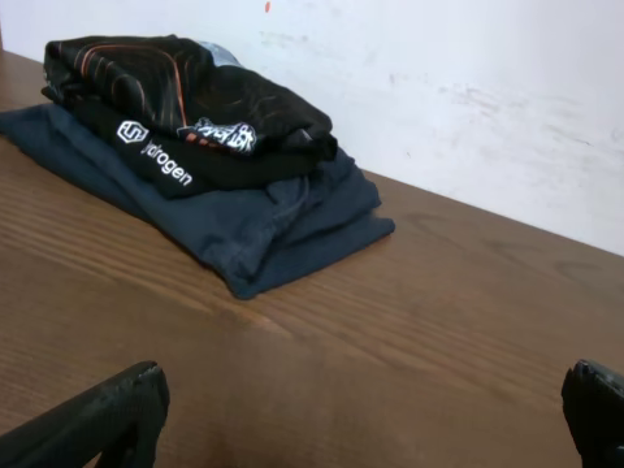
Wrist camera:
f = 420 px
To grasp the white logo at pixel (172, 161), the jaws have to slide left.
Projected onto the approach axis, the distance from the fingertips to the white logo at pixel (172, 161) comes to 248 millimeters.
